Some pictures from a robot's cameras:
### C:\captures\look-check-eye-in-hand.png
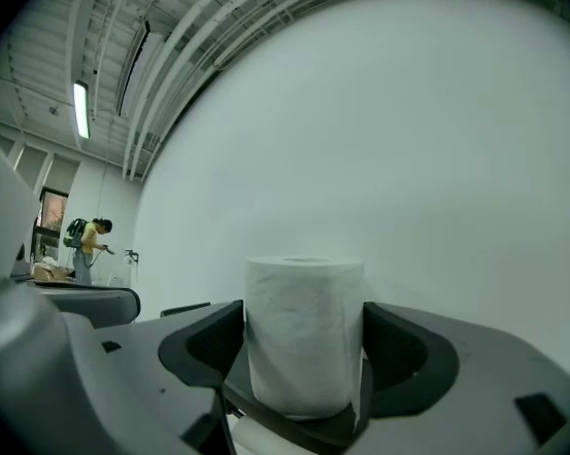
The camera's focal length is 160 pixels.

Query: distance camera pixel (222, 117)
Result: roughly 46.1cm
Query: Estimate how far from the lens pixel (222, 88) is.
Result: roughly 64.4cm
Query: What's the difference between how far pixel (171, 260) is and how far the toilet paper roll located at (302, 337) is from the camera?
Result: roughly 38.3cm
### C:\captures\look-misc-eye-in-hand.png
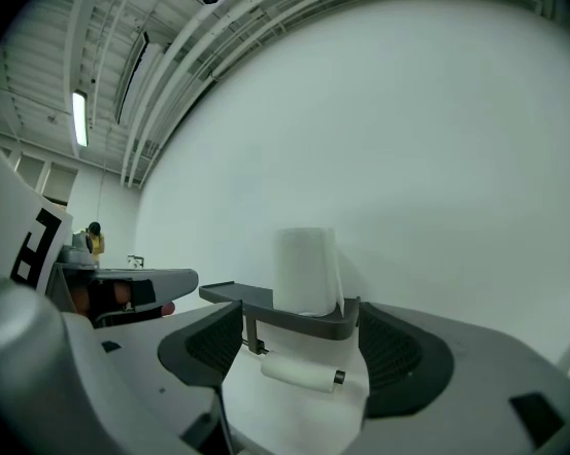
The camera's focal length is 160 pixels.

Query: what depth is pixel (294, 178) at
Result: roughly 30.7cm
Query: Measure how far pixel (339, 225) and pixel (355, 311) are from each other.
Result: roughly 12.7cm
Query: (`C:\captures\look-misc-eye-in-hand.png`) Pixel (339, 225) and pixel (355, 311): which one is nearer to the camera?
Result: pixel (355, 311)
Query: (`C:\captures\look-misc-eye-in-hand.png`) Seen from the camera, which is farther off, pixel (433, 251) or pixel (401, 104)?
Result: pixel (401, 104)
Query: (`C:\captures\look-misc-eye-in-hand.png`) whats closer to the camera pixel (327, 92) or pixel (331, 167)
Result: pixel (331, 167)
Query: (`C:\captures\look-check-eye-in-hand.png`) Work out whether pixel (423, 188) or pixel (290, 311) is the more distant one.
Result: pixel (423, 188)
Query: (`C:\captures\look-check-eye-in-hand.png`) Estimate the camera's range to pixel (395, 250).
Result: roughly 11.5cm
